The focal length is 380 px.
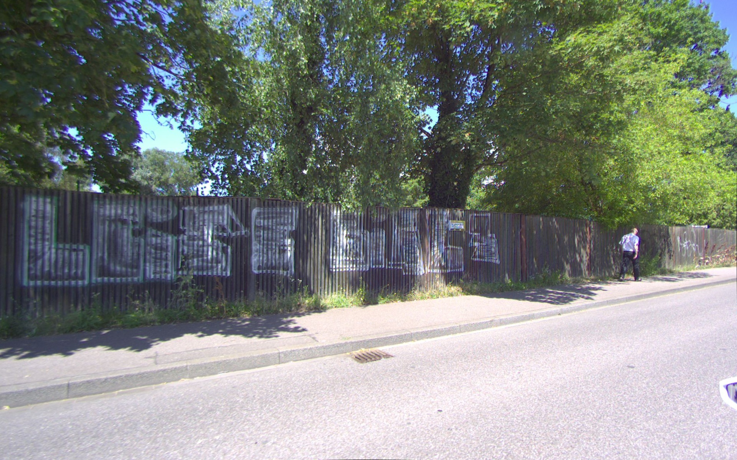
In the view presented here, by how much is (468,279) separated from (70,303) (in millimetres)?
8220

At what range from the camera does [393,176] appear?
7849 mm

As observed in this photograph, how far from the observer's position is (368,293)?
8228mm

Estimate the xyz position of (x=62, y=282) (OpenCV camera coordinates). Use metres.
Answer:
(-4.65, 0.72, 5.69)

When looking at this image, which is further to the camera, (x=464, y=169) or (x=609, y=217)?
(x=609, y=217)

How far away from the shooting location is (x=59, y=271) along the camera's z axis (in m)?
5.68

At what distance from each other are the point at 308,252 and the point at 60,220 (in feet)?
13.0

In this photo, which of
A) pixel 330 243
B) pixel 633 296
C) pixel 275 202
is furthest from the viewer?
pixel 633 296

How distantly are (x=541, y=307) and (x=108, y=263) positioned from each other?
25.4ft

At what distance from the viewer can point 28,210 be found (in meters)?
5.48

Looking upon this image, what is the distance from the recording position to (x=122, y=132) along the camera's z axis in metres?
4.60

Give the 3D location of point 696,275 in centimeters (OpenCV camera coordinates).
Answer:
(1228, 153, 1428)

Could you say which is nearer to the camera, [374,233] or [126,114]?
[126,114]

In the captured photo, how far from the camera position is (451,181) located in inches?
434

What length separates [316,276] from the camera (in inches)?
303

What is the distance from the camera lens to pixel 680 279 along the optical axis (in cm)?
1283

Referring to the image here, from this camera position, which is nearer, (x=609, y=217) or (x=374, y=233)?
(x=374, y=233)

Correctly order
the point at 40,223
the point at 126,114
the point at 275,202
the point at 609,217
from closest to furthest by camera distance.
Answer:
the point at 126,114 < the point at 40,223 < the point at 275,202 < the point at 609,217

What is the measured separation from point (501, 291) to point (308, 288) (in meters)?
4.79

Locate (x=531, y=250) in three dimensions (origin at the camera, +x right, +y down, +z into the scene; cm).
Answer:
(490, 53, 1159)

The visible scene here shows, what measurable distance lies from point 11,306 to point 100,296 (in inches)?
40.7

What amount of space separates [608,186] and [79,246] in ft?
45.4

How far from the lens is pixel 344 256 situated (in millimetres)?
8010
